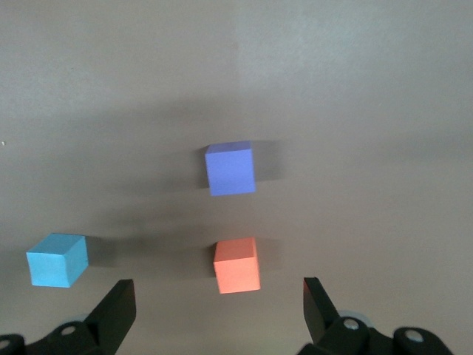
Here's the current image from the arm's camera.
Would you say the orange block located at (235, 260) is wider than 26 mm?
Yes.

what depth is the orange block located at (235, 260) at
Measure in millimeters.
428 mm.

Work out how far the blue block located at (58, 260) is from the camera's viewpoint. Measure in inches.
17.2 in.

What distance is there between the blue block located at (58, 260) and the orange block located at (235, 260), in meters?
0.273 m.

